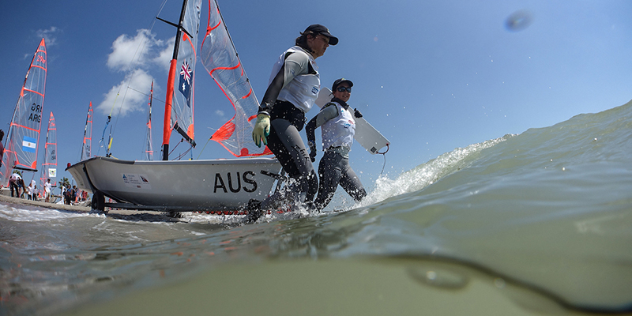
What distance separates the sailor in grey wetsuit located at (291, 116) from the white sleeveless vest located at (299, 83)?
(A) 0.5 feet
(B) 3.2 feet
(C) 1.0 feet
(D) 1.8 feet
(C)
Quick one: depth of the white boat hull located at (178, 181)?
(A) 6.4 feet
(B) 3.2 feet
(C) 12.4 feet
(C)
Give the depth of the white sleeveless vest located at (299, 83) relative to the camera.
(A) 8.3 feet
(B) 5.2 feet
(A)
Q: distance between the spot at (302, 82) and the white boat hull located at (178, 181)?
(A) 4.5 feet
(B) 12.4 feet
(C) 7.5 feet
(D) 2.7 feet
(C)
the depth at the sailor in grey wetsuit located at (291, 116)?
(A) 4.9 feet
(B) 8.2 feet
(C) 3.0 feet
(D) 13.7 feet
(B)
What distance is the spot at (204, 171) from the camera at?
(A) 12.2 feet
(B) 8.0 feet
(A)
